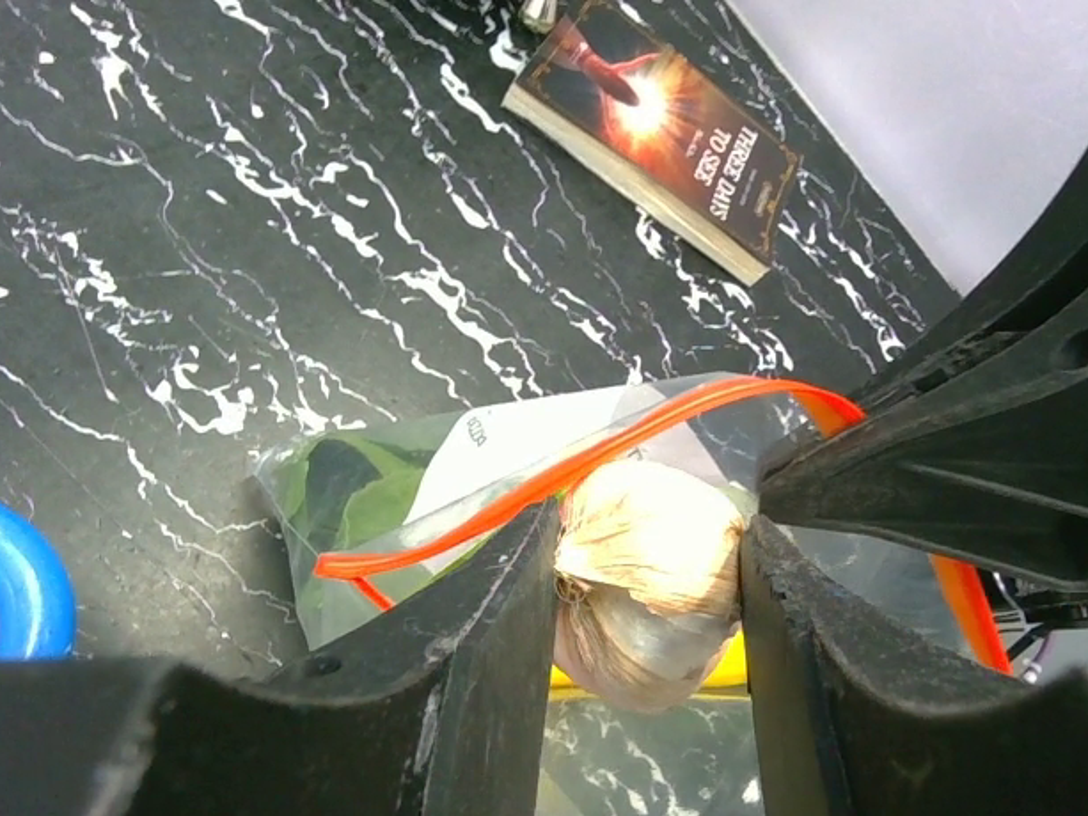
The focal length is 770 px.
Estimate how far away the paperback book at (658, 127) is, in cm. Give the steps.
True size ~ 20.3 cm
Opposite edges: (543, 41), (776, 215)
Apparent size = sqrt((776 - 543)**2 + (215 - 41)**2) = 291 px
Depth = focal length * true size / apparent size = 770 * 20.3 / 291 = 53.7 cm
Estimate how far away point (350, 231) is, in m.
0.414
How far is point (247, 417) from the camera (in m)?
0.361
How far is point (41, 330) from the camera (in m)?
0.329
